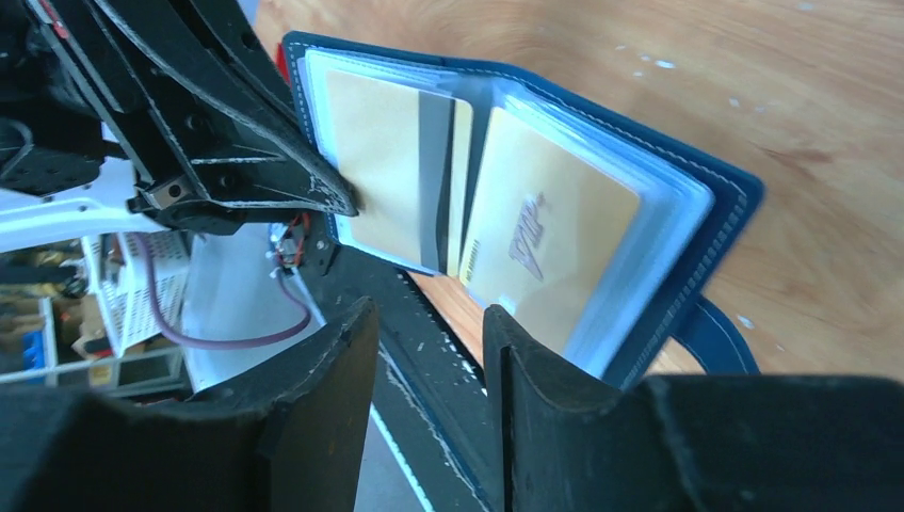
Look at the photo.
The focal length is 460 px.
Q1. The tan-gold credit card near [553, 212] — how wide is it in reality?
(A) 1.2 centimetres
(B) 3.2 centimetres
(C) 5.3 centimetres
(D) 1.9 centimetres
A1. C

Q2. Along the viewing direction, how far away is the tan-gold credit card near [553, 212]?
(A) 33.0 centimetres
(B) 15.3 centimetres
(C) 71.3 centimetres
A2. B

